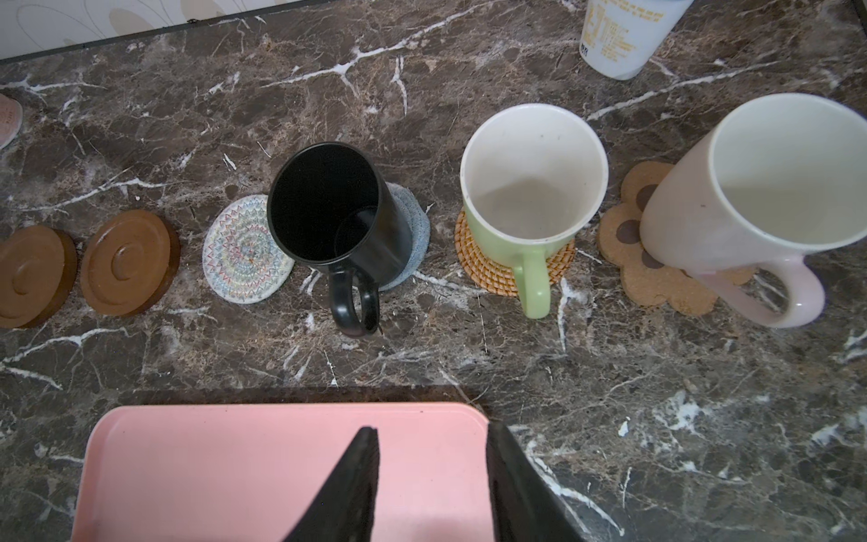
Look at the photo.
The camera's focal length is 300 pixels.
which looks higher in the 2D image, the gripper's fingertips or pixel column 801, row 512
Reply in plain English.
In the 2D image, the gripper's fingertips appear higher than pixel column 801, row 512.
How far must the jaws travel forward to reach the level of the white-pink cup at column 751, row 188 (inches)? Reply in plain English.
The forward distance from the fingertips along the approach axis to the white-pink cup at column 751, row 188 is 5.8 inches.
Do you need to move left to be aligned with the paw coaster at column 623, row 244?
No
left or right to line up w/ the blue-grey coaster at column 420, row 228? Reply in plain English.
In this image, the blue-grey coaster at column 420, row 228 sits on the gripper's left.
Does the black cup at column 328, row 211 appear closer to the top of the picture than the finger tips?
Yes.
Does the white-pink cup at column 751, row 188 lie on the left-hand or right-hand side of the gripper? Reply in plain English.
To line up with the white-pink cup at column 751, row 188, the gripper must shift right.
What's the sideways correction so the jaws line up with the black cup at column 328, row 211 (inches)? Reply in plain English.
The horizontal offset in the image from the tool tip to the black cup at column 328, row 211 is 3.7 inches to the left.
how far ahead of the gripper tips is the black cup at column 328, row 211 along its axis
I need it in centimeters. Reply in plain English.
Moving straight along its axis, the tool tip reaches the level of the black cup at column 328, row 211 after 19.8 centimeters.
